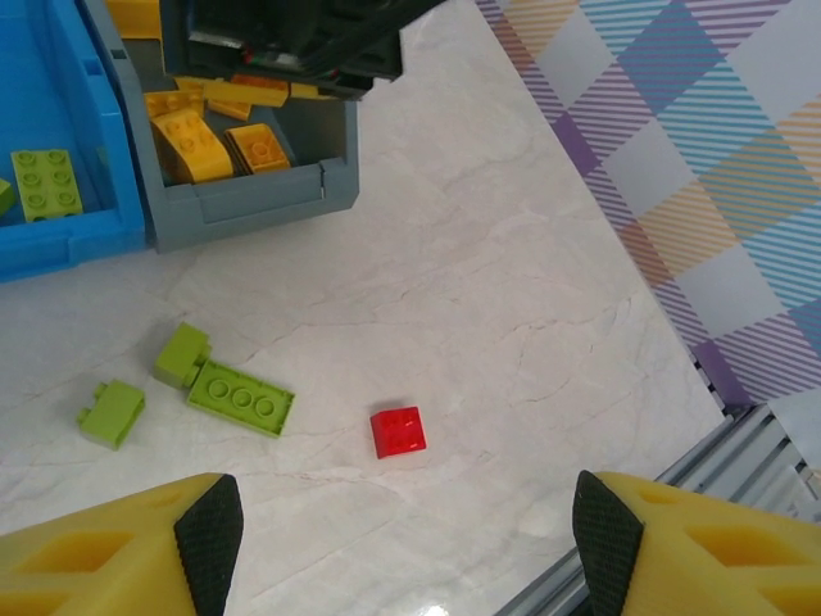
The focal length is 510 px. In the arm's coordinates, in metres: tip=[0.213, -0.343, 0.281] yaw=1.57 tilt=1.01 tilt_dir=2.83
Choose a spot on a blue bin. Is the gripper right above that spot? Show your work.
Blue bin: pixel (77, 243)
Going straight down, the gripper lands at: (215, 552)
Gap right in the picture ~ -0.108 m
Gap up in the picture ~ 0.158 m
Picture right, in the arm's axes = (cos(yaw), sin(yaw)) = (cos(1.57), sin(1.57)) = (0.001, 1.000)
Picture up, in the arm's axes = (-sin(yaw), cos(yaw)) = (-1.000, 0.001)
Move = gap right * picture right + gap up * picture up = -0.108 * (0.001, 1.000) + 0.158 * (-1.000, 0.001) = (-0.158, -0.108) m
New position = tip + move = (0.213, -0.343) + (-0.158, -0.108) = (0.055, -0.451) m
Distance to move = sqrt((-0.158)**2 + (-0.108)**2) = 0.191 m
Lined up (within 0.02 m)? 0.191 >= 0.02, so no
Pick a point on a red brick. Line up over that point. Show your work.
Red brick: pixel (398, 431)
Going straight down, the gripper lands at: (215, 552)
Gap right in the picture ~ 0.110 m
Gap up in the picture ~ 0.079 m
Picture right, in the arm's axes = (cos(yaw), sin(yaw)) = (cos(1.57), sin(1.57)) = (0.001, 1.000)
Picture up, in the arm's axes = (-sin(yaw), cos(yaw)) = (-1.000, 0.001)
Move = gap right * picture right + gap up * picture up = 0.110 * (0.001, 1.000) + 0.079 * (-1.000, 0.001) = (-0.079, 0.110) m
New position = tip + move = (0.213, -0.343) + (-0.079, 0.110) = (0.134, -0.233) m
Distance to move = sqrt((-0.079)**2 + 0.110**2) = 0.135 m
Lined up already (within 0.02 m)? 0.135 >= 0.02, so no
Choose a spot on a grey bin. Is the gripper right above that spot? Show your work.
Grey bin: pixel (244, 199)
Going straight down, the gripper lands at: (215, 552)
Gap right in the picture ~ -0.022 m (as if seen from straight overhead; perspective puts the point's pixel right of the landing spot)
Gap up in the picture ~ 0.213 m
Picture right, in the arm's axes = (cos(yaw), sin(yaw)) = (cos(1.57), sin(1.57)) = (0.001, 1.000)
Picture up, in the arm's axes = (-sin(yaw), cos(yaw)) = (-1.000, 0.001)
Move = gap right * picture right + gap up * picture up = -0.022 * (0.001, 1.000) + 0.213 * (-1.000, 0.001) = (-0.213, -0.022) m
New position = tip + move = (0.213, -0.343) + (-0.213, -0.022) = (0.000, -0.365) m
Distance to move = sqrt((-0.213)**2 + (-0.022)**2) = 0.214 m
Lined up (within 0.02 m)? 0.214 >= 0.02, so no
